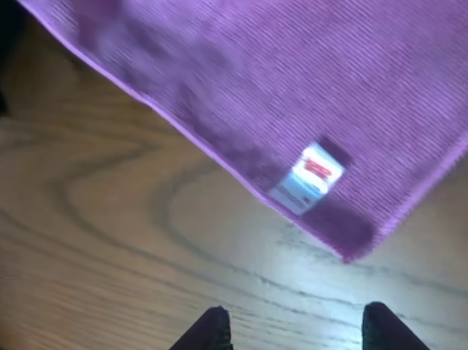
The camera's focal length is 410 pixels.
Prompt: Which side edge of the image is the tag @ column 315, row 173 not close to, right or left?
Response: Left

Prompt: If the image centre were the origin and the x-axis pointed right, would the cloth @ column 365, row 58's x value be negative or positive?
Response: Positive

